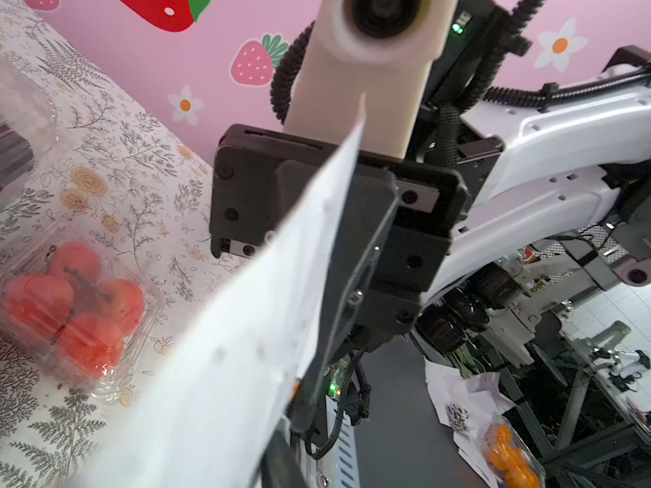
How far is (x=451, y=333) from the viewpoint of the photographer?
800mm

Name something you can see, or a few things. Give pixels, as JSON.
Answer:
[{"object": "sticker sheet", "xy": [235, 375]}]

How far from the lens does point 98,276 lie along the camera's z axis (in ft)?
0.804

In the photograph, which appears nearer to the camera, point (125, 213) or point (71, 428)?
point (71, 428)

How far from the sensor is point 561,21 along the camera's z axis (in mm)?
580

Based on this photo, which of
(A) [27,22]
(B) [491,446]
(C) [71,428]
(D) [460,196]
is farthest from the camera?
(B) [491,446]

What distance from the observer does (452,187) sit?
0.506ft

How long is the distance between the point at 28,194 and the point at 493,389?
0.747 m

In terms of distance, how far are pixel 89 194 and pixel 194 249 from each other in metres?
0.123

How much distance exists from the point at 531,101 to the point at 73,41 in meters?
0.628

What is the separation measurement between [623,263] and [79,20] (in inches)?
37.85

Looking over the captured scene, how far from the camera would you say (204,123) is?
606 millimetres

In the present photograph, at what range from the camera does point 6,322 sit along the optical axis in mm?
184

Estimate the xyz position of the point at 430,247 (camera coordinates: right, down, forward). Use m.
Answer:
(0.035, 0.001, 0.152)

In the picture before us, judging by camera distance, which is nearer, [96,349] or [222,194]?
[222,194]

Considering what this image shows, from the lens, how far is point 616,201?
0.417 metres

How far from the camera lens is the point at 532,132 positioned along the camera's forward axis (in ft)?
0.984

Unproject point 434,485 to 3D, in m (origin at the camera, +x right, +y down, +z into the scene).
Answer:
(0.115, 0.255, 0.491)
